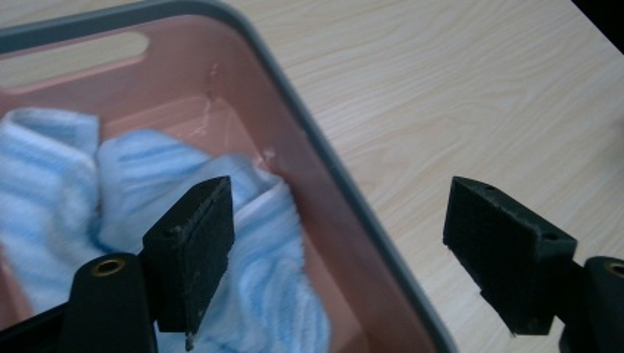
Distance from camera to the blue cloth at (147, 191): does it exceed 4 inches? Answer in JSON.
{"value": true}
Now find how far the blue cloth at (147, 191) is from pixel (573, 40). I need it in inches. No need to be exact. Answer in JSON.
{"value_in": 22}
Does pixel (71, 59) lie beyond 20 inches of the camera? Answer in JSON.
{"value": false}
